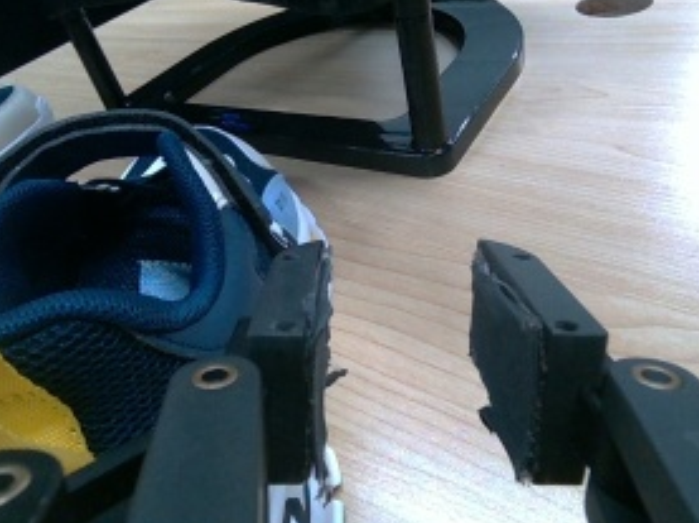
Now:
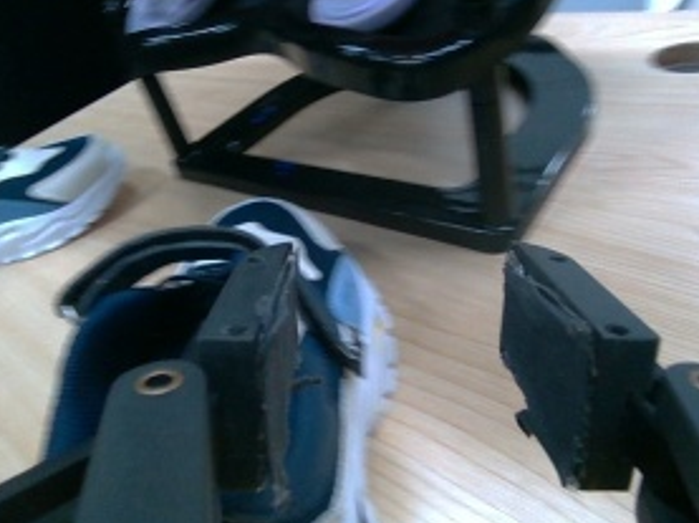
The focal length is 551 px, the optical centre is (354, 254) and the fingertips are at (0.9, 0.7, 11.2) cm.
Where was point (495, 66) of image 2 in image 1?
out of view
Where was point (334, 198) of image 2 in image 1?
[272, 136]
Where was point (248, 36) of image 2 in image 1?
out of view
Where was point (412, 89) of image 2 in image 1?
[344, 4]
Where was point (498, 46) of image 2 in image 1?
out of view
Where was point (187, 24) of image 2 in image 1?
out of view
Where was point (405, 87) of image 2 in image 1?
[337, 2]
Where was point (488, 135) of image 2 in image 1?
[416, 51]
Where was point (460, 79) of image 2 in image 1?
out of view
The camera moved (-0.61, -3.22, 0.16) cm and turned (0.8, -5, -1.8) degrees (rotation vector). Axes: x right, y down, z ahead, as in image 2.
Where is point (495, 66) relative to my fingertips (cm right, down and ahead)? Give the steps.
Match in image 1: out of view, so can't triangulate
Depth ≈ 21.5 cm
Right of the camera = (x - centre x) × depth / focal length = (495 - 354) × 21.5 / 551 = 5.5 cm
Down from the camera = (y - centre y) × depth / focal length = (66 - 254) × 21.5 / 551 = -7.3 cm
Offset = (right, down, depth) - fingertips = (5.5, -7.3, 21.5) - (0.9, 0.7, 11.2) = (4.6, -8.0, 10.3) cm
Is that point where the fingertips would close? no
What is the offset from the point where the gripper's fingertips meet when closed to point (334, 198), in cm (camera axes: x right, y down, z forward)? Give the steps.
Match in image 1: (272, 136)
Lens distortion: small
With the camera's turn undone = (272, 136) rotated by (-0.8, 5, 1.8) degrees = (324, 143)
Parallax in y = 143 - 198 = -55 px
Pixels from centre = 143 - 254 = -111 px
Depth = (focal length × move down - pixels from centre × move ahead) / parallax = (551 × (-3.22) - (-111) × 0.16) / (-55) = (-1774.22 - (-17.76)) / (-55) = -1756.46 / (-55) = 31.9 cm
Right of the camera = (x - centre x) × depth / focal length = (334 - 354) × 31.9 / 551 = -1.2 cm
Down from the camera = (y - centre y) × depth / focal length = (198 - 254) × 31.9 / 551 = -3.2 cm
Offset = (right, down, depth) - fingertips = (-1.2, -3.2, 31.9) - (0.9, 0.7, 11.2) = (-2.1, -3.9, 20.7) cm
Is that point where the fingertips would close? no
